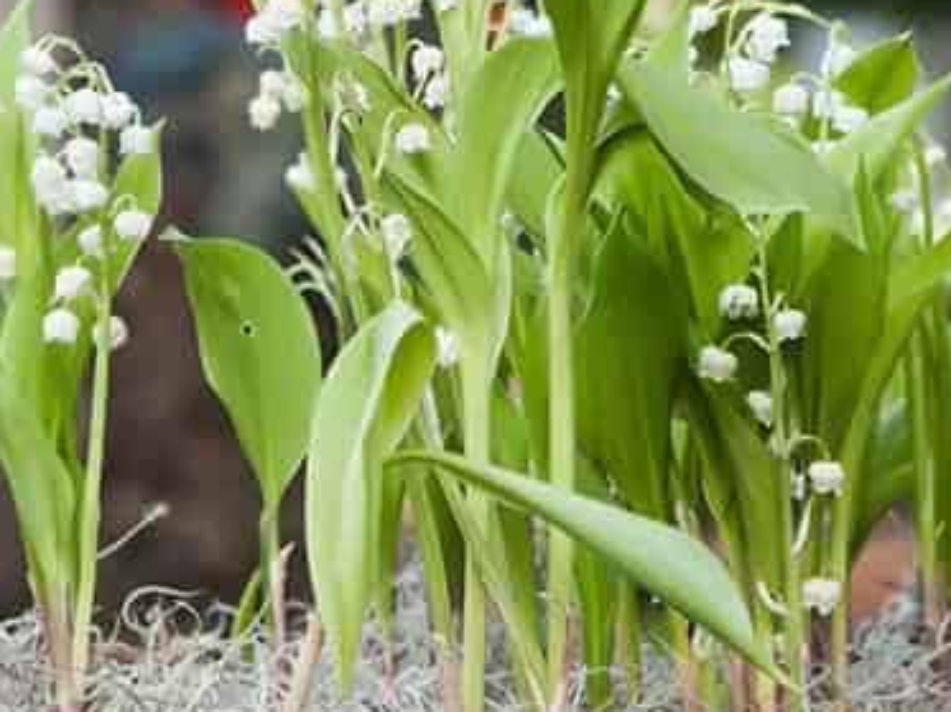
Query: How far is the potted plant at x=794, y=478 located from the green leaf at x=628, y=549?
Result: 0.5 ft.
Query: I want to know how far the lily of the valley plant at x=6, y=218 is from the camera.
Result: 4.1 ft.
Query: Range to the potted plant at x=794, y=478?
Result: 4.2 ft.
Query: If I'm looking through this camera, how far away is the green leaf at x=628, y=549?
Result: 3.8 ft.
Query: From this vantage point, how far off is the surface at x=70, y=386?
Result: 4.2 ft.
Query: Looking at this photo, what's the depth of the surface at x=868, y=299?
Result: 4.1 ft.
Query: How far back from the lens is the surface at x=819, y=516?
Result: 4.3 ft.
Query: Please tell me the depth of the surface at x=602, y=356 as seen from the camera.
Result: 4.1 ft.
